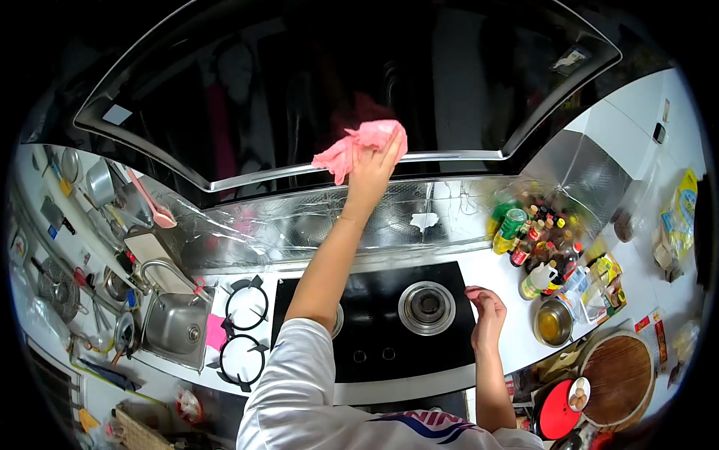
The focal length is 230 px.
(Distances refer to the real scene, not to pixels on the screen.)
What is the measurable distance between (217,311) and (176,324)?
46.3 centimetres

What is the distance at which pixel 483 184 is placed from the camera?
2.155 feet

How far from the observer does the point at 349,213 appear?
43.3 centimetres

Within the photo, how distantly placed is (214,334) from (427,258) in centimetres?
92.8

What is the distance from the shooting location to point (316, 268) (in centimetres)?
36.9

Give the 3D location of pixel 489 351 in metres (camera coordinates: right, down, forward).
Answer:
(0.230, 0.211, 0.323)

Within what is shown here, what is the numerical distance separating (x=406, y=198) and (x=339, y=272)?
1.329 ft

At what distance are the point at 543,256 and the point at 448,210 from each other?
0.483 metres

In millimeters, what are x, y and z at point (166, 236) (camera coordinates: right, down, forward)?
(-834, 17, 729)

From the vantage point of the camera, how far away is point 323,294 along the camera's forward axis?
1.148 ft

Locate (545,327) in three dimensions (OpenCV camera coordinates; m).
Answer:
(0.724, 0.368, 0.625)

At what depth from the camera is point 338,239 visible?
396 millimetres

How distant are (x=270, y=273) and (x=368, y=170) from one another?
72.5 centimetres

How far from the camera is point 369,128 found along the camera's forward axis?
327 mm

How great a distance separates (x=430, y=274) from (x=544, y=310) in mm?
576

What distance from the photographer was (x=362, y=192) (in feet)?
1.392

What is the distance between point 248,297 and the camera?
2.791 feet

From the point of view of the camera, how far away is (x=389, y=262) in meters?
0.905
